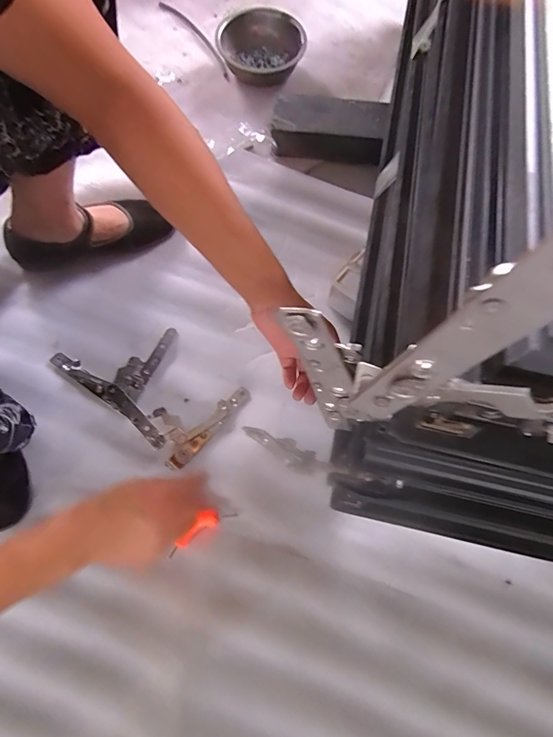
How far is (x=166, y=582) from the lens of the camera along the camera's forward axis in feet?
1.510

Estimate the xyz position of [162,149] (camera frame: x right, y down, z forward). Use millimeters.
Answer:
(-99, -191, 343)

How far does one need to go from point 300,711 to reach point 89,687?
232 millimetres

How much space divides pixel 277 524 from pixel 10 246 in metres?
0.565

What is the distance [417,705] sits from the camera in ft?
1.449

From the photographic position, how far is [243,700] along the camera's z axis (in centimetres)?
41.4

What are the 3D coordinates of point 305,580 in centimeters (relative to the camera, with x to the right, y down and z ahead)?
(3.5, 25.1, 46.8)

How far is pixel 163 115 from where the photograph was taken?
0.333 m

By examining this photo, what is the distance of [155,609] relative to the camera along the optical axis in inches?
17.64

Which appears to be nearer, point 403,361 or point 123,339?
point 403,361

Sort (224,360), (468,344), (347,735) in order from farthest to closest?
(224,360)
(347,735)
(468,344)

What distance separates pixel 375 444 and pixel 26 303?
0.568 metres

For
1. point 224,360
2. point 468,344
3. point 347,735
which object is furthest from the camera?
point 224,360

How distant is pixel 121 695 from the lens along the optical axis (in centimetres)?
42.9

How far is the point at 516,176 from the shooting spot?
0.185m

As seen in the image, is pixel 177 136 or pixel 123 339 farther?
pixel 123 339

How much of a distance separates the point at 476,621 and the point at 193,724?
1.106 ft

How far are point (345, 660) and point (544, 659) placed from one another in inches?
9.32

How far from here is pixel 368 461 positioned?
0.357 metres

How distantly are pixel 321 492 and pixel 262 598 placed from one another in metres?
0.138

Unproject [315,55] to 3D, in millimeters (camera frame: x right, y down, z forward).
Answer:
(87, -690, 862)

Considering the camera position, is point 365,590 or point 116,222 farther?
point 116,222

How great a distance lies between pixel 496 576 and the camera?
0.491 metres
